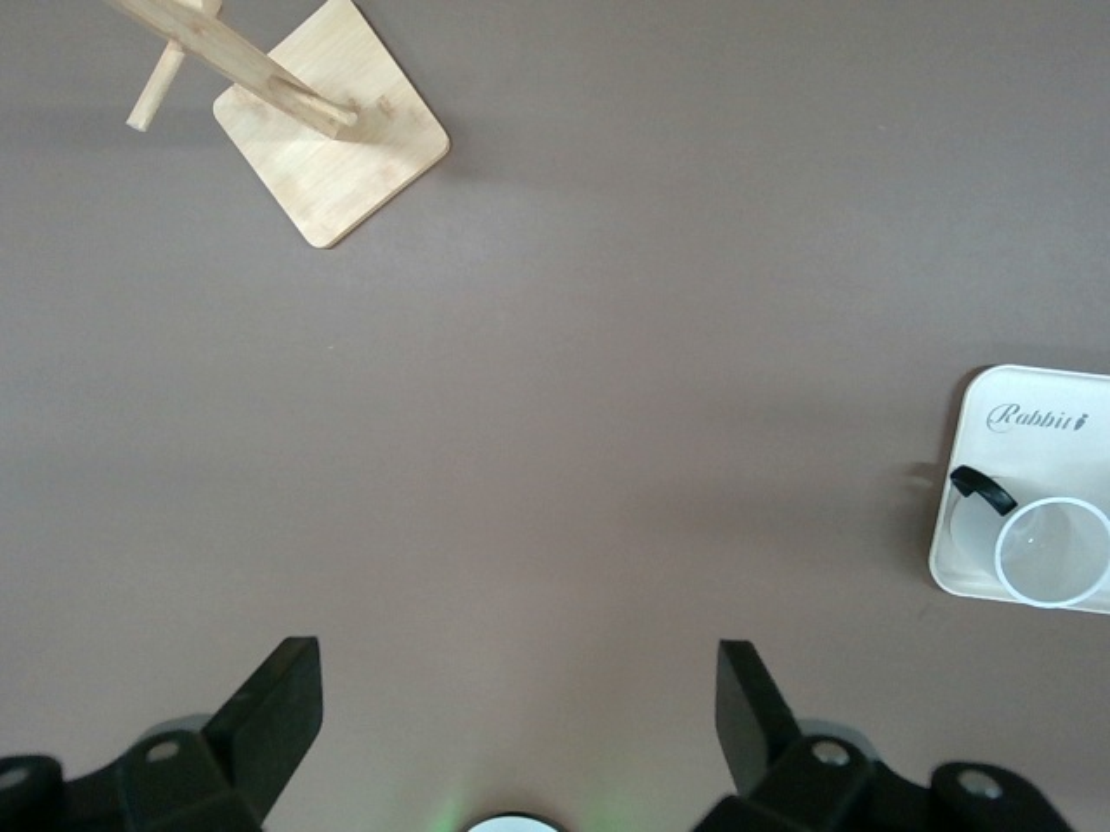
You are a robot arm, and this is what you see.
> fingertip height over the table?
The drop is 47.8 centimetres.
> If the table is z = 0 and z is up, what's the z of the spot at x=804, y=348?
Its height is 0.0 centimetres.
